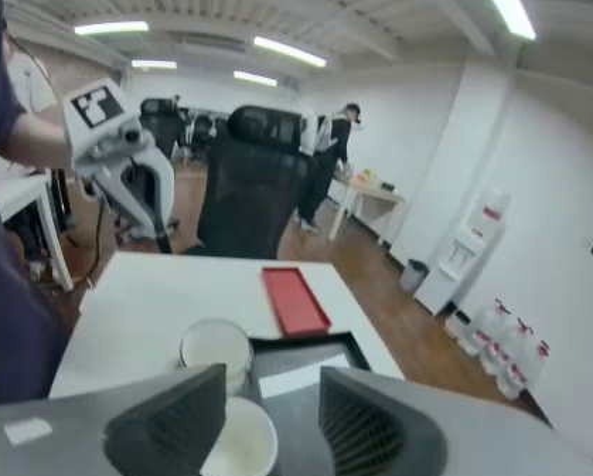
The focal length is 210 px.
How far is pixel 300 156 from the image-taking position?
2.843ft

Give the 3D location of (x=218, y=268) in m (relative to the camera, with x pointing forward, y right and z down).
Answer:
(0.493, -0.190, 0.073)

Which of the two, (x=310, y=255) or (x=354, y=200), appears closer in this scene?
(x=310, y=255)

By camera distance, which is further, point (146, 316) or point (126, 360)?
point (146, 316)

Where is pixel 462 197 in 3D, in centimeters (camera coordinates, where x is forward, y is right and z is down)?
(193.3, 170.5, -44.5)

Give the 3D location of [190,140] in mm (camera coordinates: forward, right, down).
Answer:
(4433, -2408, -2311)

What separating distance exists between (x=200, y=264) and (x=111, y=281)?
0.208m

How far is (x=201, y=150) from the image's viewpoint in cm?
445.8

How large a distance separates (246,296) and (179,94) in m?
5.623

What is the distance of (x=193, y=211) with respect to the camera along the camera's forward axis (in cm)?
239.2

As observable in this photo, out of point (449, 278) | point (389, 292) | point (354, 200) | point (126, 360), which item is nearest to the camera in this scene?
point (126, 360)

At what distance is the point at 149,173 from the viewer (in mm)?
229

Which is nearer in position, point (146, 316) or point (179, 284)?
point (146, 316)

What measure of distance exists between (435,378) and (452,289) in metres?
0.865

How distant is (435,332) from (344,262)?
115.2 centimetres

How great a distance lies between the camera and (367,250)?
110.47 inches

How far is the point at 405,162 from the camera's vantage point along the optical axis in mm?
2708

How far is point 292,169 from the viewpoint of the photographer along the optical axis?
0.880 meters

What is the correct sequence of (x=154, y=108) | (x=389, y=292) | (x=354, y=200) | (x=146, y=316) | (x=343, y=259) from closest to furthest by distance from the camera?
(x=146, y=316), (x=154, y=108), (x=389, y=292), (x=343, y=259), (x=354, y=200)

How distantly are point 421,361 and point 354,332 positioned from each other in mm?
1444

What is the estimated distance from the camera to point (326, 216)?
348.5cm

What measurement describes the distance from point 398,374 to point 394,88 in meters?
3.692

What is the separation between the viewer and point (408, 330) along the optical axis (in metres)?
1.641
